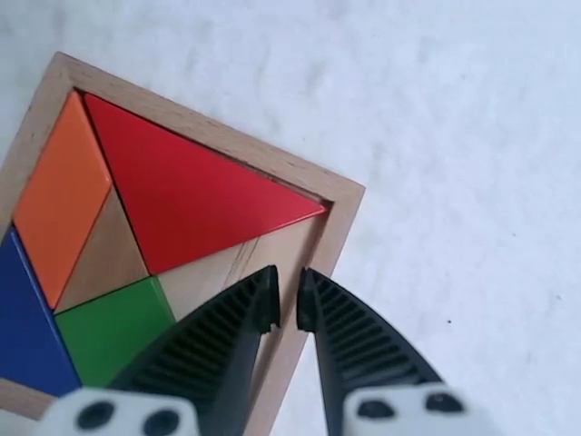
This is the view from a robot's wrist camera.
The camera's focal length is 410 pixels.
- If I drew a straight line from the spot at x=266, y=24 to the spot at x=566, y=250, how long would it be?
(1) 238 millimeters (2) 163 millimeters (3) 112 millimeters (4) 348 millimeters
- 2
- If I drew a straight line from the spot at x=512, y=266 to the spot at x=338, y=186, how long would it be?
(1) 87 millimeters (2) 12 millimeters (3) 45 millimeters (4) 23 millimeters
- 1
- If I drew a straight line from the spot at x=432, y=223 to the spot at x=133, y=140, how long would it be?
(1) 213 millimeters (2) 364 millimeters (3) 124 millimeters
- 3
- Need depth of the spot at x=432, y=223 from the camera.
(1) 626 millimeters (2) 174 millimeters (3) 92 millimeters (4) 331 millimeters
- 2
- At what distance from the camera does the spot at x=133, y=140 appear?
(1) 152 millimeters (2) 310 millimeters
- 1
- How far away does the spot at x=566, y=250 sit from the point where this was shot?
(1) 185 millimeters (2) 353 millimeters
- 1
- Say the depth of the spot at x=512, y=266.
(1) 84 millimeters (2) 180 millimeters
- 2
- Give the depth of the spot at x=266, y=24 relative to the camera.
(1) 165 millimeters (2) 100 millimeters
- 1
